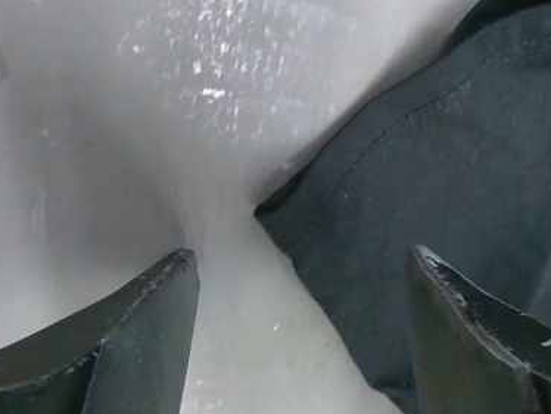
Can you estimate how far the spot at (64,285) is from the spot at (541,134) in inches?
Just about 6.1 inches.
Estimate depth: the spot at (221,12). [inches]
Depth: 5.2 inches.
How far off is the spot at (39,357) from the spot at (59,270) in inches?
Close to 2.3 inches.
